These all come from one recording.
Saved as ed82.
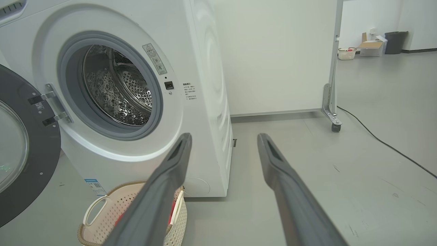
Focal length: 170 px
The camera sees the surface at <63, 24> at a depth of 37cm.
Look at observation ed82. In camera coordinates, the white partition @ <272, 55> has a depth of 86cm.
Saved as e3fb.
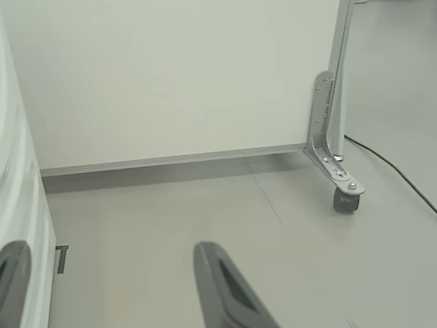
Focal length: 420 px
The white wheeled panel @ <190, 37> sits 77cm from the camera.
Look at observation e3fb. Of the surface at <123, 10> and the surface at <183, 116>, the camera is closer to the surface at <123, 10>.
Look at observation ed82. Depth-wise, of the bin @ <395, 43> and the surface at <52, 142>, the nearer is the surface at <52, 142>.
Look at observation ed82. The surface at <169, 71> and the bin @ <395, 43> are 304cm apart.
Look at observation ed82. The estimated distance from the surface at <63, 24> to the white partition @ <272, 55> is 81cm.
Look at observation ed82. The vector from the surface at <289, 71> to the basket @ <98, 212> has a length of 99cm.
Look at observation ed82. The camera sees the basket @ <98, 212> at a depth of 49cm.
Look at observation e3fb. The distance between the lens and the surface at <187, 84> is 81cm.
